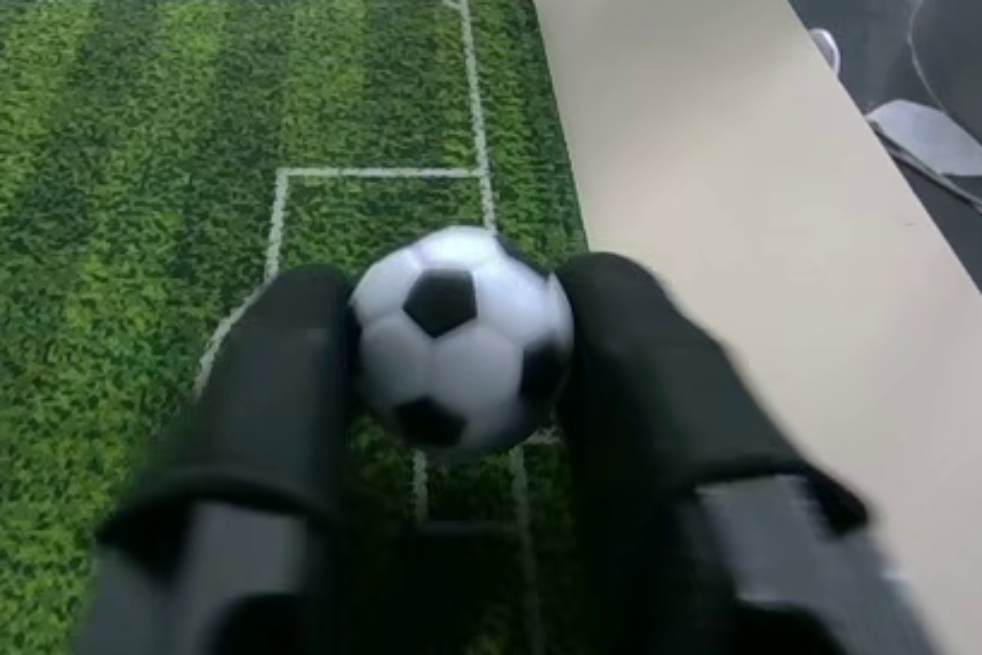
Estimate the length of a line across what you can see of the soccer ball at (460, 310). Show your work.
Physical size ≈ 2.2 cm
Endpoints: (450, 229), (479, 453)
Size in pixels = √((479 - 450)² + (453 - 229)²) = 226 px
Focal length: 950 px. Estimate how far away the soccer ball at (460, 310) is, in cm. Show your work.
Distance from the camera = focal length × physical size / size in pixels = 950 × 2.2 / 226 = 9.2 cm
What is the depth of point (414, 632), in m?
0.10
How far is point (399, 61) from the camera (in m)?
0.17
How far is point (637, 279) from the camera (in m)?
0.09
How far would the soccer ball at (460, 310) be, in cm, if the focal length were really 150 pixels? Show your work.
Distance from the camera = focal length × physical size / size in pixels = 150 × 2.2 / 226 = 1.5 cm
